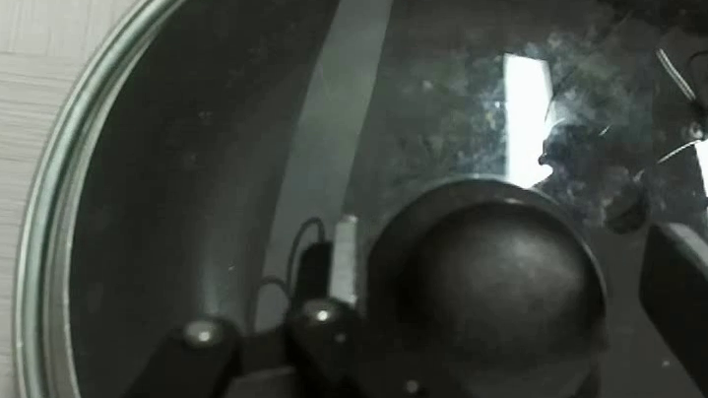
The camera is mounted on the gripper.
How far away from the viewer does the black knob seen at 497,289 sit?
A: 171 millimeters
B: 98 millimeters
A
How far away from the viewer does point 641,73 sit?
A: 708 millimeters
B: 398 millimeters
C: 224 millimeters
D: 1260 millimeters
C
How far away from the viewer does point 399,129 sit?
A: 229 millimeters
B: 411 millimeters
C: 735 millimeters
A
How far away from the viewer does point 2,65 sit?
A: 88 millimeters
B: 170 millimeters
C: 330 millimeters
C
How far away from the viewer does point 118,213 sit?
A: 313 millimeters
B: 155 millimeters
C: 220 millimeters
C
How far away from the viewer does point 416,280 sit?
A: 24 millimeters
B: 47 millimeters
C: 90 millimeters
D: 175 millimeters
D
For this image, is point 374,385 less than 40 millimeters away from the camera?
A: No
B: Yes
A
